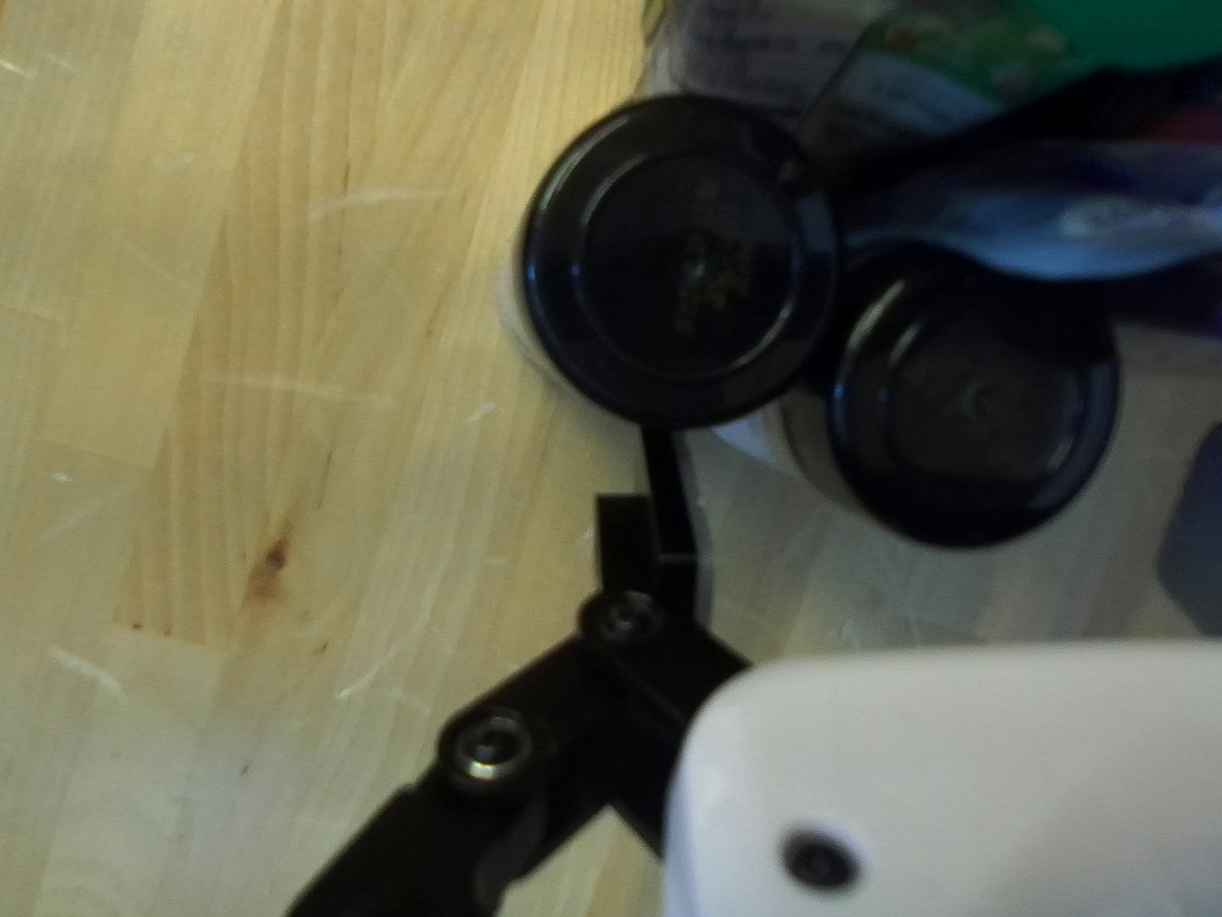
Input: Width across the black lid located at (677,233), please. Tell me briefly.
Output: 43 mm or so.
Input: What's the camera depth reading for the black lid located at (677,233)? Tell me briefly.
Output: Depth: 118 mm.
